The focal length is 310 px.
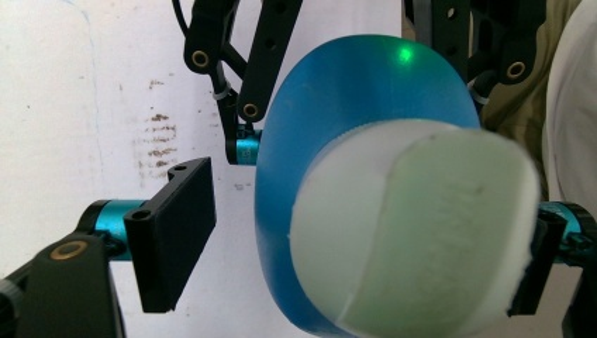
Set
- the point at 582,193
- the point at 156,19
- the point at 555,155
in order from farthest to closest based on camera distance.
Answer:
the point at 555,155, the point at 582,193, the point at 156,19

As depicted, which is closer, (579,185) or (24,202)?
(24,202)

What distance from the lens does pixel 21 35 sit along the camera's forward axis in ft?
0.967

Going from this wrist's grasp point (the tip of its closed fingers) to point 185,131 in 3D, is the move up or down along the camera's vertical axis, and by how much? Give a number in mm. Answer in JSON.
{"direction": "up", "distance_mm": 44}

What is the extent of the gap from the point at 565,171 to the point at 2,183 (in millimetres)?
621

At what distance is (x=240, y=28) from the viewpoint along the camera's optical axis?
29.5 centimetres

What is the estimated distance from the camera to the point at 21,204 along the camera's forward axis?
30.6 centimetres

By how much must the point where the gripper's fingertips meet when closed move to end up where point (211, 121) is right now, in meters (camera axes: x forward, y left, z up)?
(0.186, 0.095, 0.054)

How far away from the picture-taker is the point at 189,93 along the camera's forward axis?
11.74 inches

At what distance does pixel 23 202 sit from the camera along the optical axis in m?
0.306

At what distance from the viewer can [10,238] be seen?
0.309m

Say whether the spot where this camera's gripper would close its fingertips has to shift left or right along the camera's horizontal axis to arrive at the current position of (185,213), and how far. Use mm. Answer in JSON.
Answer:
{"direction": "left", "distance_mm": 42}

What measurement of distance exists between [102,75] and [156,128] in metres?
0.074

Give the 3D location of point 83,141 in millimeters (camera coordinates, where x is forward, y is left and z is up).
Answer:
(301, 213, 27)

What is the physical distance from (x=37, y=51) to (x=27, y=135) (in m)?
0.083

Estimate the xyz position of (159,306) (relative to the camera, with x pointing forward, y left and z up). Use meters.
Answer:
(0.075, 0.034, -0.034)

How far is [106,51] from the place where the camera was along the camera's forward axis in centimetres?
29.5

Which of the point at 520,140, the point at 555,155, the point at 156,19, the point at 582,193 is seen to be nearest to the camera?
the point at 156,19

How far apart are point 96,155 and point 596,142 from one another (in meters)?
0.525

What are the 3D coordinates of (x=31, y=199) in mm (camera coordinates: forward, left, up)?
(305, 269, -30)

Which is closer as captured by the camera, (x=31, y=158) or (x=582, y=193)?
(x=31, y=158)

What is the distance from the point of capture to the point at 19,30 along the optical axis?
29.4 centimetres

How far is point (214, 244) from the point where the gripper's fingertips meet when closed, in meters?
0.228

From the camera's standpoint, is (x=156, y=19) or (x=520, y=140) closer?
(x=156, y=19)

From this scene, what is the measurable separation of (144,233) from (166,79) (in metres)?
0.266

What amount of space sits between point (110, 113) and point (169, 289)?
284mm

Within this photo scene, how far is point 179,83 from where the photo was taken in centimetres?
29.8
